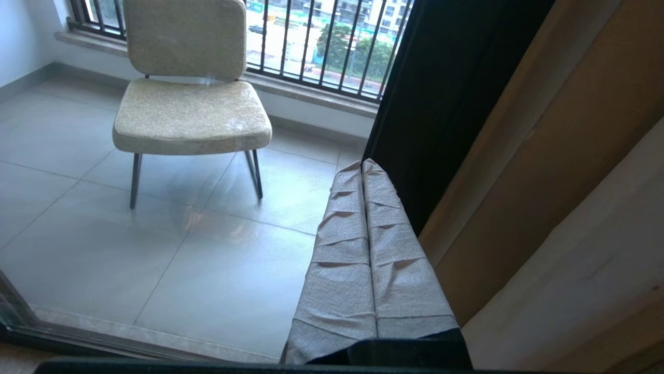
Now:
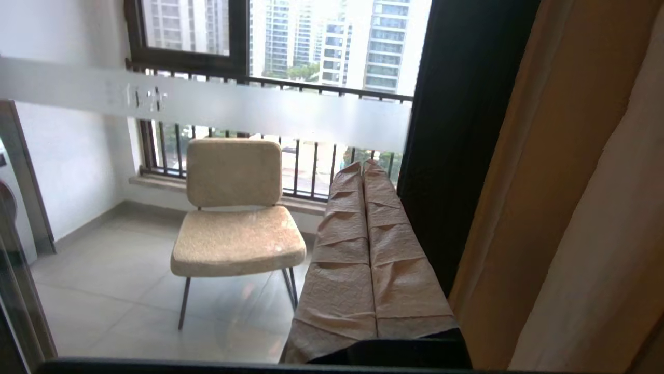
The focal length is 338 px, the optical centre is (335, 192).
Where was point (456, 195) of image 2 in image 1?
[481, 47]
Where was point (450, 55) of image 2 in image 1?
out of view
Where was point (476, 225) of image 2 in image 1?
[499, 93]
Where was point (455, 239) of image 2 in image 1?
[465, 111]
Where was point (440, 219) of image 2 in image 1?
[451, 82]
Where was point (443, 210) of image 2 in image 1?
[459, 69]
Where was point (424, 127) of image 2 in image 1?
out of view
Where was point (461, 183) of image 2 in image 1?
[493, 27]
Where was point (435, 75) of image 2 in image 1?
out of view
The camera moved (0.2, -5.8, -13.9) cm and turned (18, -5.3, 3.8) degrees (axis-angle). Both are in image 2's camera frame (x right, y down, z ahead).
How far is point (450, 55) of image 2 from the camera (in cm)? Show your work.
Same point in image 1: out of view, so can't triangulate
Depth ≈ 46.5 cm
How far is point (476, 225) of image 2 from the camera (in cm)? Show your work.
Same point in image 1: (499, 93)
Lens distortion: small
Corrected for the turn = (499, 93) rotated by (-18, 5.3, -3.8) degrees = (527, 188)
Shift in x = 527 - 476 = 51 px
Pixels from centre = 527 - 335 = 192 px
Depth = (focal length * move right - pixels from centre * move ahead) / shift = (338 * 0.2 - 192 * (-13.9)) / 51 = (67.6 - (-2668.8)) / 51 = 2736.4 / 51 = 53.7 cm
